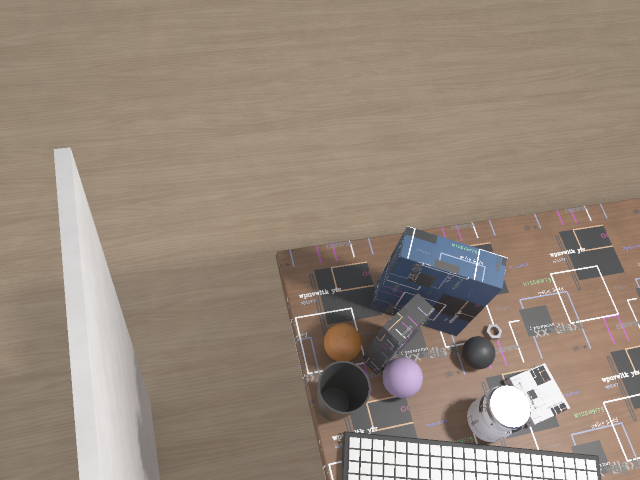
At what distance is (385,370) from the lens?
112.3 cm

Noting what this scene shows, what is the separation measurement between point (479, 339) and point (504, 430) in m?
0.163

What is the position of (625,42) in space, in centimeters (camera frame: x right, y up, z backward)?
(134.9, 87.2, -300.1)

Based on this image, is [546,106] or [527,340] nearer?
[527,340]

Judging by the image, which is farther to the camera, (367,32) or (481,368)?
(367,32)

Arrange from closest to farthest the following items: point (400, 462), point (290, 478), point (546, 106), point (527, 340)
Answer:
point (400, 462) → point (527, 340) → point (290, 478) → point (546, 106)

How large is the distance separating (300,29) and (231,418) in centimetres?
158.2

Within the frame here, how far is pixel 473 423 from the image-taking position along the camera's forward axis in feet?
3.672

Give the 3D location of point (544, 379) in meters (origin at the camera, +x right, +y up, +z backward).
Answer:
(0.388, -0.241, -1.174)

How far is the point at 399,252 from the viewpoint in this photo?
1.042 meters

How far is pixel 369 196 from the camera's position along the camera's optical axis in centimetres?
244.1

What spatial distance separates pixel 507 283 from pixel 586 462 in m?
0.337

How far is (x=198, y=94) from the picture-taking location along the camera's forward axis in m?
2.538

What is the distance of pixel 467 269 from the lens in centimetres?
103.0

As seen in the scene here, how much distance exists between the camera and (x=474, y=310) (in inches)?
43.69

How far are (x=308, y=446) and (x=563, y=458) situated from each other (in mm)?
1016

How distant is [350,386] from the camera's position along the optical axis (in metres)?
1.109
